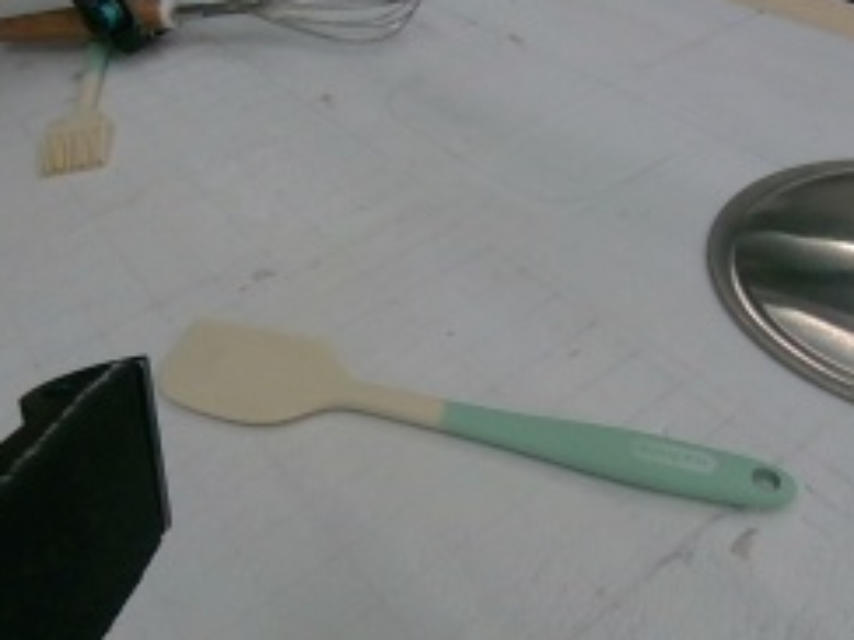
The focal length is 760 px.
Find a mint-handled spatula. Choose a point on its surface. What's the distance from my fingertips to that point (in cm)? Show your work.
Where the fingertips would meet: pixel (501, 396), depth ≈ 11.2 cm
Mint-handled spatula: pixel (253, 375), depth ≈ 26.5 cm
Ahead = object depth - fingertip depth = 26.5 - 11.2 = 15.3 cm
Right of the fingertips ≈ -7.4 cm
Down from the fingertips ≈ 0.2 cm
Total distance = √(ahead² + right² + down²) = √(15.3² + (-7.4)² + 0.2²) = 17.0 cm
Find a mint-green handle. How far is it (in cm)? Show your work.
Pixel: (638, 459)
Opposite edges: (442, 417), (791, 492)
Apparent span = √((791 - 442)² + (492 - 417)²) = 357 px
Actual span ≈ 10.4 cm
Distance = focal length × actual span / apparent span = 760 × 10.4 / 357 = 22.1 cm
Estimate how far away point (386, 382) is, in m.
0.26
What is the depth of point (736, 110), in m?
0.37
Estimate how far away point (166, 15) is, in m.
0.46
